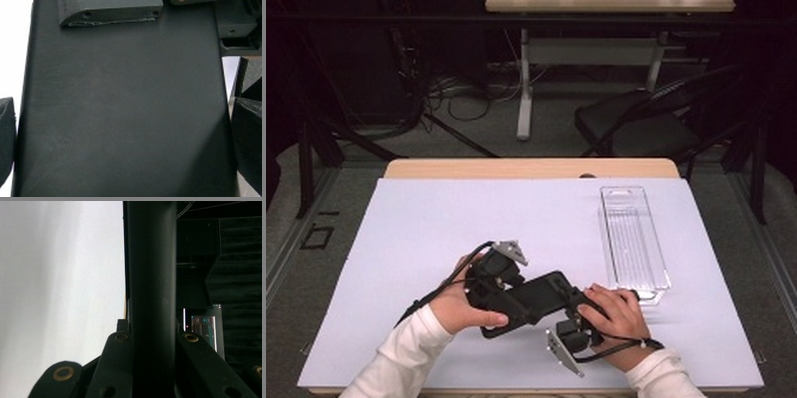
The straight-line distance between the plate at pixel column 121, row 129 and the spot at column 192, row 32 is 44 mm.
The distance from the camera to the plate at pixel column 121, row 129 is 84 mm.
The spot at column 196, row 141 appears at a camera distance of 86 mm.
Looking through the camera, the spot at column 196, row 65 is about 94 mm away.
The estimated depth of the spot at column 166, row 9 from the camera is 98 mm.
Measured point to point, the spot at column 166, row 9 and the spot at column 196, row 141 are 49 mm apart.
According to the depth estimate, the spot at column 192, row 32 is 98 mm from the camera.
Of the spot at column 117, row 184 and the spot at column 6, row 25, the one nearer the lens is the spot at column 117, row 184.
